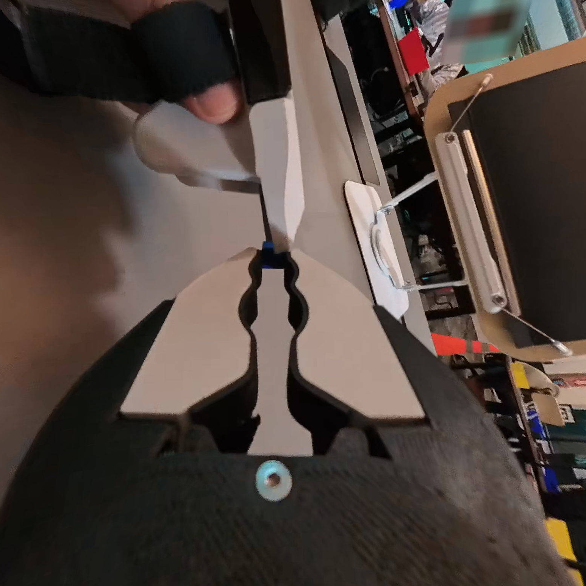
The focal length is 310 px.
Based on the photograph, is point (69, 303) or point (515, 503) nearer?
point (515, 503)

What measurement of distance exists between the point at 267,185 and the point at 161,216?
9.8 cm

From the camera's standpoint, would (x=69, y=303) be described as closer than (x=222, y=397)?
No

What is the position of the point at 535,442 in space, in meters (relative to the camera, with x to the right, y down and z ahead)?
(2.746, 1.674, 3.818)

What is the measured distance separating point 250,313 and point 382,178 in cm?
61.2

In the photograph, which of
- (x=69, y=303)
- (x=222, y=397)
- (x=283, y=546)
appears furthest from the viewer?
(x=69, y=303)

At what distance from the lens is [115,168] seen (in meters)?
0.157

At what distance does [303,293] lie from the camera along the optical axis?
0.101 meters

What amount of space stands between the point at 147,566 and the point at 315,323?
61mm

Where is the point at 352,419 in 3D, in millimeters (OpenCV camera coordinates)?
(12, 26, 68)

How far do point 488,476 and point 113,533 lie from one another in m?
0.063

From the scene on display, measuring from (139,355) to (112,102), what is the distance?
16.5cm

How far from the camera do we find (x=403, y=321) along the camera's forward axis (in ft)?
1.781

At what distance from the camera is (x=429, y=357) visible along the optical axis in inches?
3.27

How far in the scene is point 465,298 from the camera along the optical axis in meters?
1.648

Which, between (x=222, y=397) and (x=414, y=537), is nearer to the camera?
(x=414, y=537)

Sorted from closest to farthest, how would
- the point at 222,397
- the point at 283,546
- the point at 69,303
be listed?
the point at 283,546
the point at 222,397
the point at 69,303

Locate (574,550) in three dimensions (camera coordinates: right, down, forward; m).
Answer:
(1.708, 1.557, 2.117)

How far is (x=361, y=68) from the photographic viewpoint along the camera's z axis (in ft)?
5.514

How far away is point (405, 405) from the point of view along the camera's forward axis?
7.1cm

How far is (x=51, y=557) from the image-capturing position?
43mm

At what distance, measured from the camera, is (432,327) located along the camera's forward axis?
13.329ft

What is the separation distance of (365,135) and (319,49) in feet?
0.575
